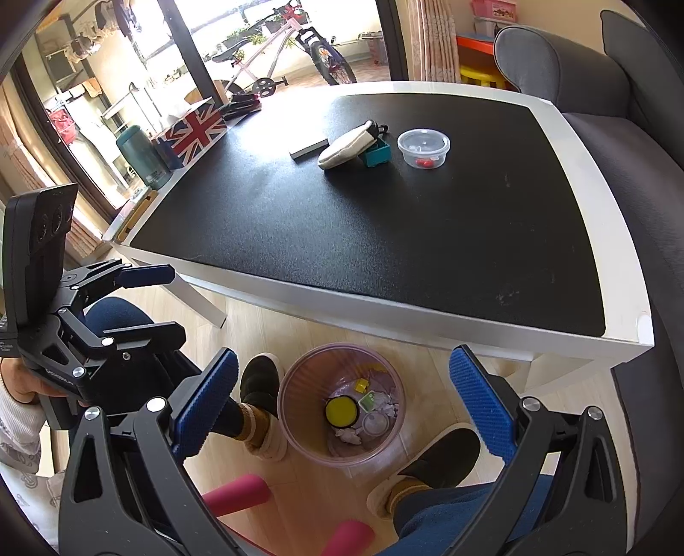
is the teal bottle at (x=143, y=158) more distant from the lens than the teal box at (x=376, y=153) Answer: yes
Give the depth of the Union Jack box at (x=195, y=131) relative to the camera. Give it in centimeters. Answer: 45.5 cm
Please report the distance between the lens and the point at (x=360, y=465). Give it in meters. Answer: 0.482 m
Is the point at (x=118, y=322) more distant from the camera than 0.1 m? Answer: yes
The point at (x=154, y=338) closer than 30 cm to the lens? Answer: yes
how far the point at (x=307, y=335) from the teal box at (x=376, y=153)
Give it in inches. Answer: 20.8 in
